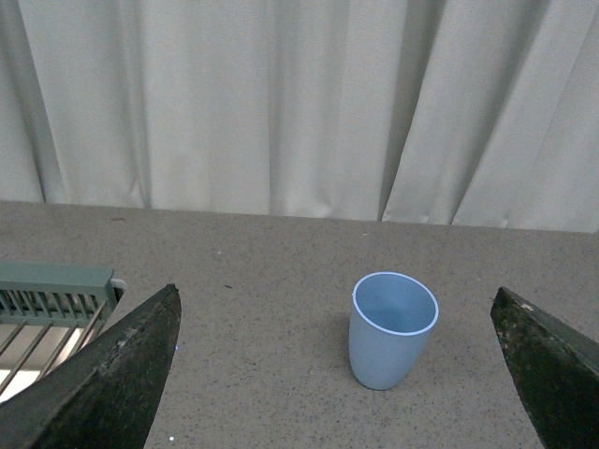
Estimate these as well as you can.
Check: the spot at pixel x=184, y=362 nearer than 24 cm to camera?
nope

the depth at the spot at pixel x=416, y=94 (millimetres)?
547 mm

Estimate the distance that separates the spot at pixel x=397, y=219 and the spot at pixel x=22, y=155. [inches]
25.0 in

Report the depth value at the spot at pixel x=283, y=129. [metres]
0.576 m

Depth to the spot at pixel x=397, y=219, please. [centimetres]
65.2 cm

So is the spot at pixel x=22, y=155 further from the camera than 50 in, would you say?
nope

